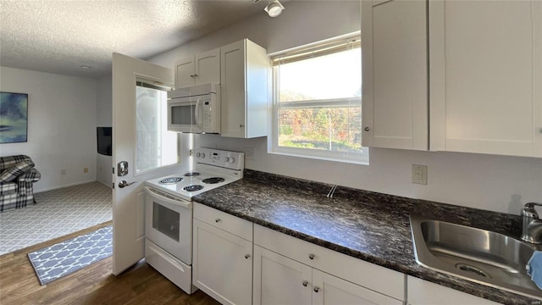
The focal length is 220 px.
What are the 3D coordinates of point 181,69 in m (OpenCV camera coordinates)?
(-0.91, -0.85, 2.23)

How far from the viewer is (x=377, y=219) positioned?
4.27 feet

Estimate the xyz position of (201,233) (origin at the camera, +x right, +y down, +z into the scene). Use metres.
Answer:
(-0.53, 0.61, 1.65)

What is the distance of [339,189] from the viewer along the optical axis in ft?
5.51

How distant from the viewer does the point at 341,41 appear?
66.1 inches

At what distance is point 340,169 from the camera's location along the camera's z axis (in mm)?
1696

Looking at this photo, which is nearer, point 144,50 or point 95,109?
point 144,50

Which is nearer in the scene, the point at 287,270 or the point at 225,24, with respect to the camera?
the point at 287,270

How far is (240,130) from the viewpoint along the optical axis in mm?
1844

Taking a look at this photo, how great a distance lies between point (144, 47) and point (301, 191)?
2.71 metres

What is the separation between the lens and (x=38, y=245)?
2.50 metres

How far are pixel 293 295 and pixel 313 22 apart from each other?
1.91 m

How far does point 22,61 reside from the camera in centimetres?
356

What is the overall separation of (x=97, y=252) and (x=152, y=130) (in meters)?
1.46

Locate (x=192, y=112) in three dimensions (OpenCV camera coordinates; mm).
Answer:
(-729, -374, 2033)

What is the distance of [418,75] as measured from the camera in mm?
1105

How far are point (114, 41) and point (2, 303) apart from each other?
270 cm

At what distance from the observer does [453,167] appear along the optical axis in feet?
4.24

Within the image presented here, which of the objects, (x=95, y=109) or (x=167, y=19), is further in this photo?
(x=95, y=109)

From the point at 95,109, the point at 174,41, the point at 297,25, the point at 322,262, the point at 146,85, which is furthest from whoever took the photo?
the point at 95,109

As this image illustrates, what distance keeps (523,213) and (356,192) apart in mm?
807

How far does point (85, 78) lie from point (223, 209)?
5.55 m

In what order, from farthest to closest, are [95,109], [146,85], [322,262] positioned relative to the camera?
[95,109] > [146,85] > [322,262]
